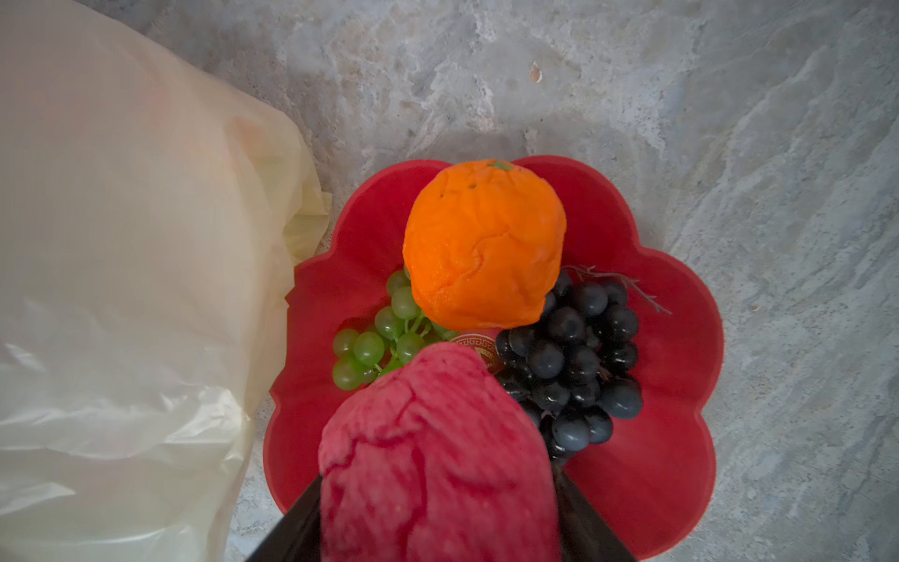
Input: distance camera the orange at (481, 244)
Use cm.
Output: Roughly 11.7 centimetres
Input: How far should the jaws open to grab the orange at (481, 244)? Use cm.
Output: Roughly 6.5 centimetres
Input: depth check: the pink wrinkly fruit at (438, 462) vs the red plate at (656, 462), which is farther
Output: The red plate
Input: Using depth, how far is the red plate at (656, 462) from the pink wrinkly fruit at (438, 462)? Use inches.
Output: Roughly 7.1 inches
